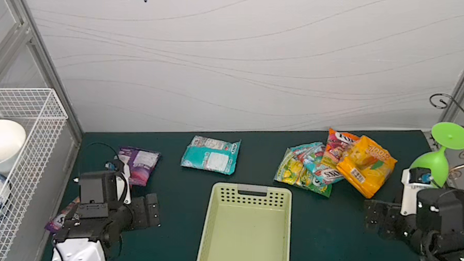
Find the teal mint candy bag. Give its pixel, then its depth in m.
(220, 156), 1.162 m
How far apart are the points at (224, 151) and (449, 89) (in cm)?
71.5
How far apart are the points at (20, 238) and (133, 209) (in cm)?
20.3
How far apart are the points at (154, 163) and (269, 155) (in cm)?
35.2
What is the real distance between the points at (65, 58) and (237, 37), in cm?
47.8
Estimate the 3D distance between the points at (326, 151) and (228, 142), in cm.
30.6
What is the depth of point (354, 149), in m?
1.125
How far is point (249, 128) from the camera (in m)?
1.259
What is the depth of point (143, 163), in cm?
112.4
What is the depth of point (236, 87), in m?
1.144
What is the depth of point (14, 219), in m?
0.636
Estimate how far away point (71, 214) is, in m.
0.646
